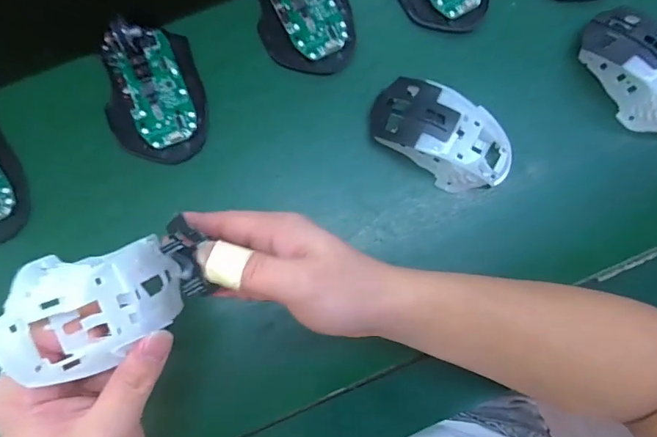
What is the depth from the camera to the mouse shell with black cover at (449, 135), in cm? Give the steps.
Opposite edges: (383, 89), (505, 179)
True size parallel to the image plane ~ 11.8 cm
Size in pixels = sqrt((505 - 383)**2 + (179 - 89)**2) = 152 px
Focal length ~ 430 px
Depth = focal length * true size / size in pixels = 430 * 11.8 / 152 = 33.4 cm
